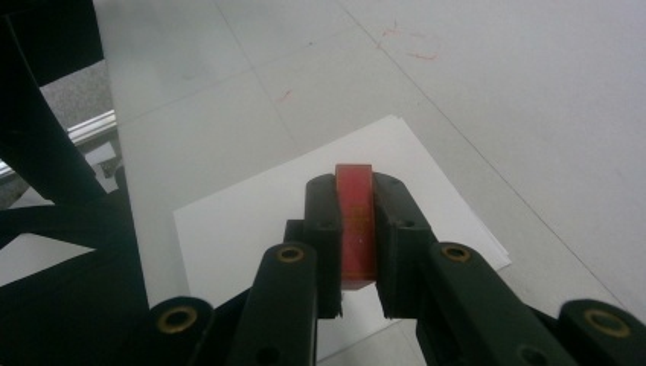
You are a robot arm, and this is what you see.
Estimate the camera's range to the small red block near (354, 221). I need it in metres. 0.094 m
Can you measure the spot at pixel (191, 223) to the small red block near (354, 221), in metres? 0.128 m
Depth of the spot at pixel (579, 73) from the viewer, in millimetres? 214 mm
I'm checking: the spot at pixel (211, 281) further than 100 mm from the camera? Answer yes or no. yes
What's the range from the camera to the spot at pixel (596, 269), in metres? 0.154 m
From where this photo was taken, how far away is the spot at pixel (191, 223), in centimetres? 19.0 cm
